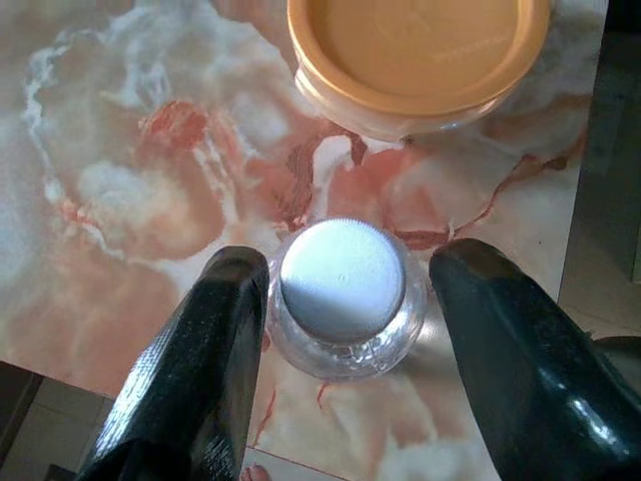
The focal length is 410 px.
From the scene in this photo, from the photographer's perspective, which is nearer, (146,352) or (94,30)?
(146,352)

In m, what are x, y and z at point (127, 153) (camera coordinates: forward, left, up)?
(0.251, 0.120, 0.055)

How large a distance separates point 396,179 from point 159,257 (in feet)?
0.475

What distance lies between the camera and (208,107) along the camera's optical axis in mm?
254

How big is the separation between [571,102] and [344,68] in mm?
148

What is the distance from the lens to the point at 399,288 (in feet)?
0.317

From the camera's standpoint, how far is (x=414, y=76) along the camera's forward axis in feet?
0.642

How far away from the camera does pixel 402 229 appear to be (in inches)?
9.18

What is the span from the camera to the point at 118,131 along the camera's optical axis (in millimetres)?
255

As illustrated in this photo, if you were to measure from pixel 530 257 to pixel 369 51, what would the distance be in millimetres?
140

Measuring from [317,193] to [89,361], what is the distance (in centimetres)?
16.0

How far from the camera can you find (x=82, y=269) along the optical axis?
0.240m

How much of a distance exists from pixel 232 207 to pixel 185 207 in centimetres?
2.8

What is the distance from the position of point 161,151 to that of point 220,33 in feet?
0.287

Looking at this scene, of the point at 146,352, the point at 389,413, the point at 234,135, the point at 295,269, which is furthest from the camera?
the point at 234,135

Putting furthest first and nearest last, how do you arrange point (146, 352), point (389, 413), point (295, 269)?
point (389, 413) > point (295, 269) > point (146, 352)

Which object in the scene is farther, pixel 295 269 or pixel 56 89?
pixel 56 89

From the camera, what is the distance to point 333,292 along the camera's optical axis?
0.096 metres

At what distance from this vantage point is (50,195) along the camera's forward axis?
250 millimetres

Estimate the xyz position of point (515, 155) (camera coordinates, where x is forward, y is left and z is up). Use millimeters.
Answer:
(238, -114, 51)

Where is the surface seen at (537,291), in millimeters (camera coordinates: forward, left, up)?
(72, -38, -9)

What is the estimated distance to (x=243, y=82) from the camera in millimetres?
255

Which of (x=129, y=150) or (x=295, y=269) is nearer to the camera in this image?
(x=295, y=269)
